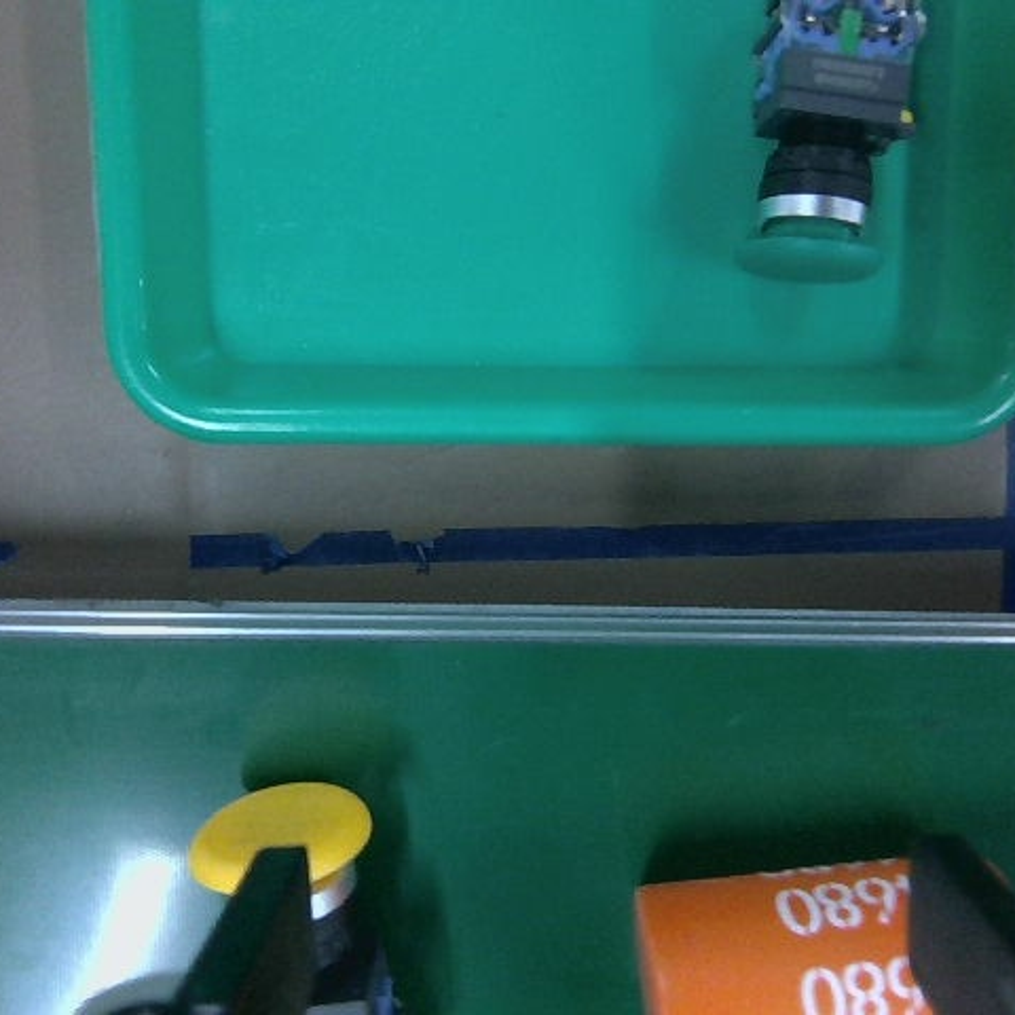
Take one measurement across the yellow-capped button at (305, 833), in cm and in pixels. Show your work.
Actual size ≈ 3.8 cm
Edge pixels: (194, 844), (371, 828)
Apparent size = sqrt((371 - 194)^2 + (844 - 828)^2) = 178 px
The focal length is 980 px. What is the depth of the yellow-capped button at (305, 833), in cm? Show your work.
Depth = focal length * actual size / apparent size = 980 * 3.8 / 178 = 20.9 cm
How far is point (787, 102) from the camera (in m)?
0.246
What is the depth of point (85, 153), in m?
0.273
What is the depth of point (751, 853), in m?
0.237
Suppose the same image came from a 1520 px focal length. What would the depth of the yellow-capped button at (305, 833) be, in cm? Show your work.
Depth = focal length * actual size / apparent size = 1520 * 3.8 / 178 = 32.4 cm
